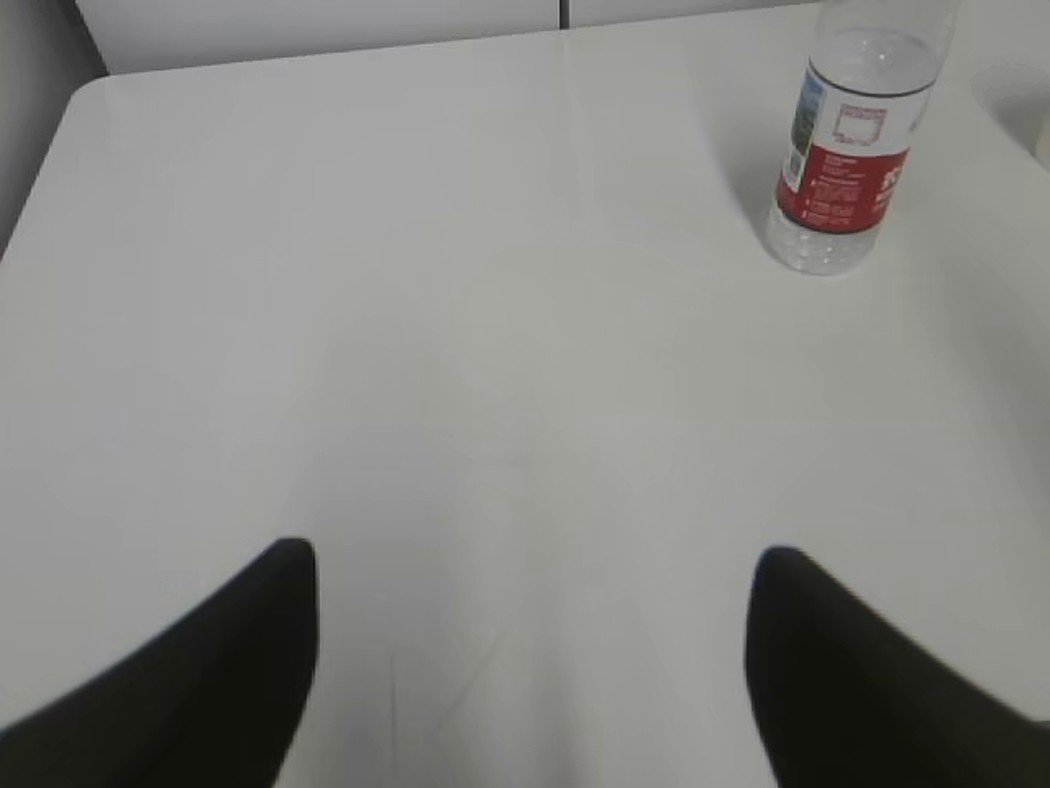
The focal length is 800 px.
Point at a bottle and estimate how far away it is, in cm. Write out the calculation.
Position in the image: (880, 50)
Edges: (796, 114), (909, 143)
Apparent size = sqrt((909 - 796)^2 + (143 - 114)^2) = 117 px
True size: about 5.8 cm
Depth = focal length * true size / apparent size = 800 * 5.8 / 117 = 39.7 cm
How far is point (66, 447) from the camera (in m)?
0.418
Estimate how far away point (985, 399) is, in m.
0.413
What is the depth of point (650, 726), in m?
0.319
